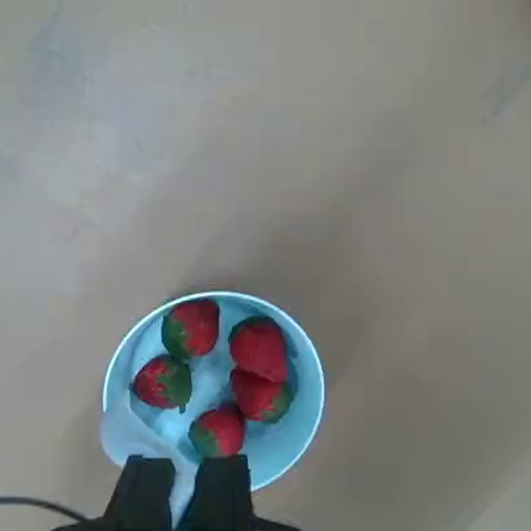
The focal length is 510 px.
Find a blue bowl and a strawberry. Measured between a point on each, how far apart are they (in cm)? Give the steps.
Blue bowl: at (273, 448), depth ≈ 29.8 cm
Strawberry: at (191, 323), depth ≈ 28.0 cm
Offset in the image plane ≈ 8.7 cm
Depth offset = 29.8 − 28.0 = 1.8 cm
Straight-line distance = √(offset in the image plane² + depth offset²) = √(8.7² + 1.8²) = 8.9 cm
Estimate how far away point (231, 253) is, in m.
0.306
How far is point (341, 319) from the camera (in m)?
0.322
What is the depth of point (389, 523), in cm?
35.8
